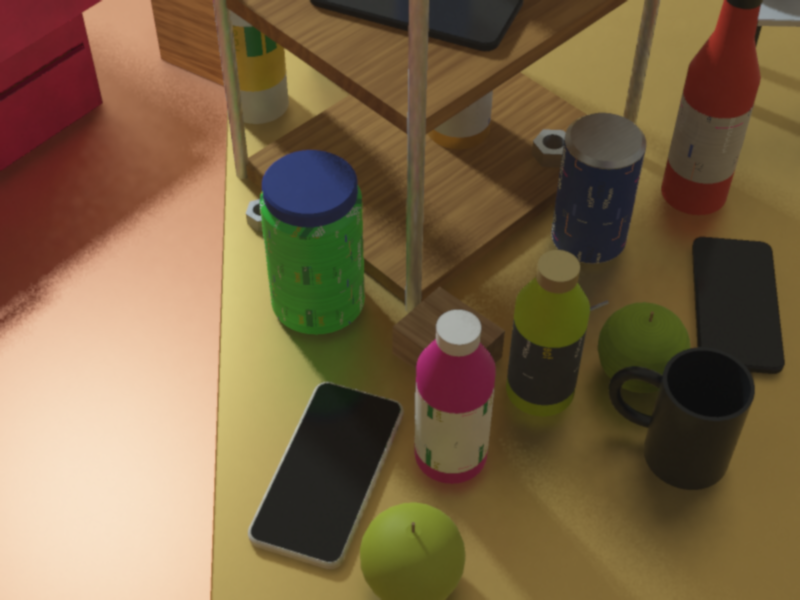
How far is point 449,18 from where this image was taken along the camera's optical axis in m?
0.969

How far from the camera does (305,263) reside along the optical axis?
96.8 centimetres

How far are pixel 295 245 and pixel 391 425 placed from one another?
157 mm

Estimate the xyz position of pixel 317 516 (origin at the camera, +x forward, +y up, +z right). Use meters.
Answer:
(0.922, -0.158, -0.060)

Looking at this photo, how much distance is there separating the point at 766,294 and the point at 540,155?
0.236 m

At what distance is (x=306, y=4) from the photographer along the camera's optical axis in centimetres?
99.3

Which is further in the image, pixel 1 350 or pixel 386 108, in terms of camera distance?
pixel 1 350

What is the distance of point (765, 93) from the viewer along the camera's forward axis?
4.068 feet

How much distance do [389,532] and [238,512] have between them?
0.461 ft

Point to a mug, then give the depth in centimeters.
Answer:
(681, 432), 89.9 centimeters

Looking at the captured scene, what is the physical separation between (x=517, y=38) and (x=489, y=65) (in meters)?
0.040

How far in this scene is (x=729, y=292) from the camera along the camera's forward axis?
106.3 cm

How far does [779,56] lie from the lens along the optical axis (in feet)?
4.190

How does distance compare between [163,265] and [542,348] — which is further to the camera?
[163,265]

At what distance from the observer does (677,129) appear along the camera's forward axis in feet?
3.566

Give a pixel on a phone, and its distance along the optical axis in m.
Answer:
[738, 301], 1.056 m

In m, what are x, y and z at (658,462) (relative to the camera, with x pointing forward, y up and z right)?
(0.943, -0.122, 0.193)

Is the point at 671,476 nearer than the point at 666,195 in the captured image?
Yes

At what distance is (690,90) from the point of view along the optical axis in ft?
3.433
